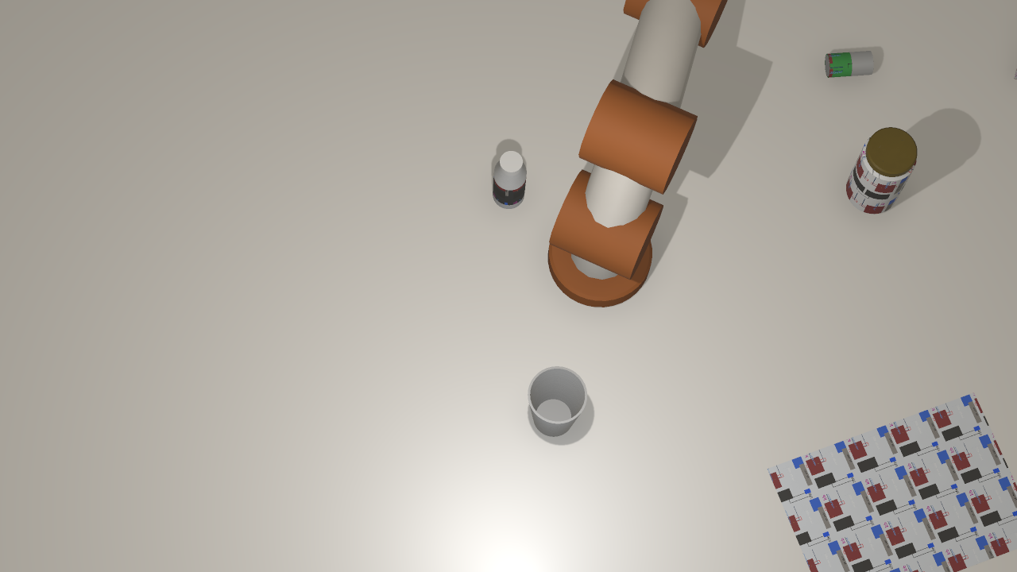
In this image, the depth of the cup seen at 556,400 is roughly 288 cm.
From where the picture was taken, point 842,71 is about 302 cm away.
The scene depth at point 931,62 is 306 cm.
Point 894,468 lies at roughly 287 cm from the camera.
Along the camera's viewing axis, the jar seen at 882,170 is 284 cm out.
Going straight from the jar seen at 882,170 to point 894,468 covers 39 cm.
